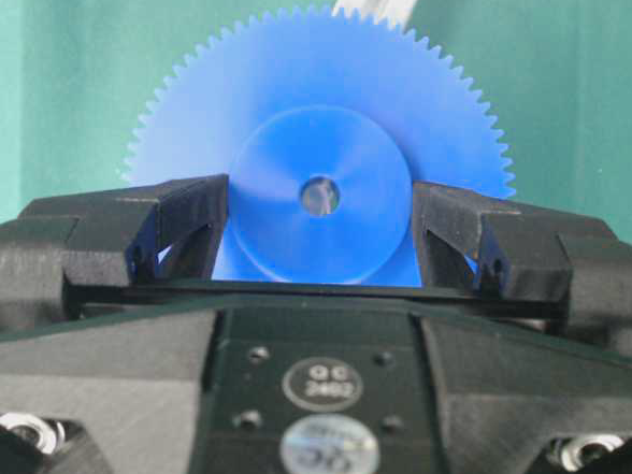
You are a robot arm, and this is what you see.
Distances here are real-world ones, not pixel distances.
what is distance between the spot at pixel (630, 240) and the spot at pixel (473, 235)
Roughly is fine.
~8 inches
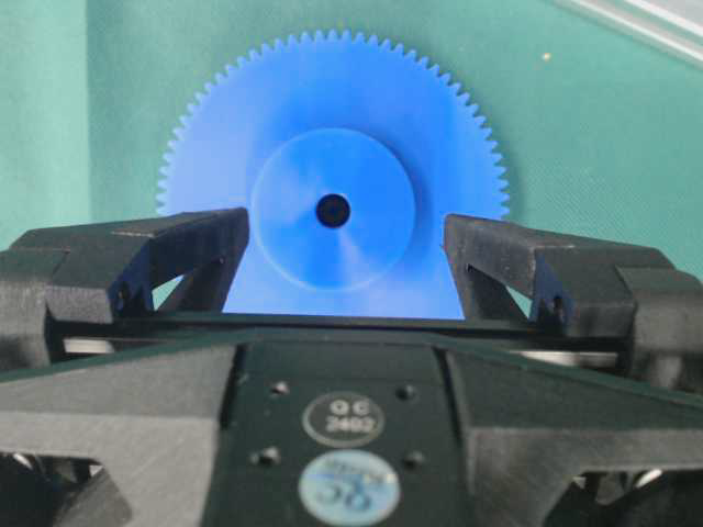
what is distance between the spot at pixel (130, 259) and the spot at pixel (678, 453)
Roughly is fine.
~4 inches
